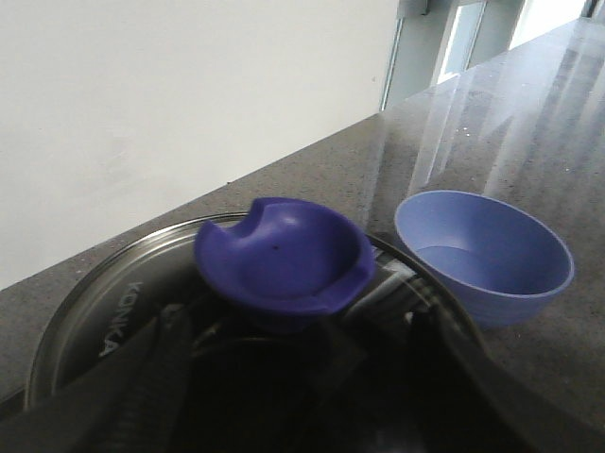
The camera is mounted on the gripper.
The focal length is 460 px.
The arm's lateral step to align the jaws with the bowl @ x=494, y=255 is 18.9 centimeters right.
Along the gripper's pointing direction, the bowl @ x=494, y=255 lies ahead of the fingertips by 30.5 centimeters.
